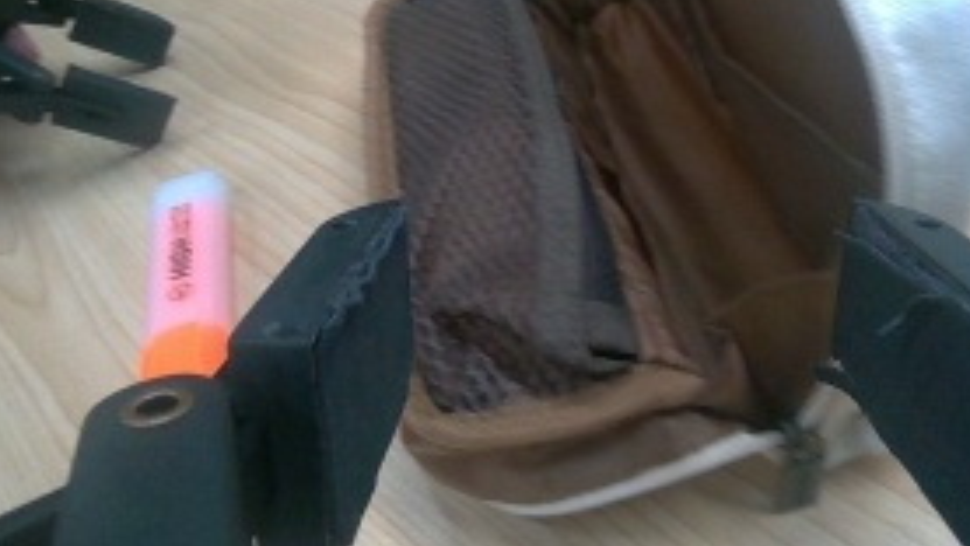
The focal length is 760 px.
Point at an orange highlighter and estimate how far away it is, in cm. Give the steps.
Location: (187, 348)
Edges: (152, 276), (229, 276)
Apparent size = 229 - 152 = 77 px
Actual size ≈ 2.3 cm
Distance from the camera = focal length * actual size / apparent size = 760 * 2.3 / 77 = 22.7 cm
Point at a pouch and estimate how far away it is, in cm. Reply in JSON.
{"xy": [614, 96], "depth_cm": 28.2}
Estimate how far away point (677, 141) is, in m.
0.25
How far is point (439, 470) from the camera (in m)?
0.15
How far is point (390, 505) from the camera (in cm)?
18.1
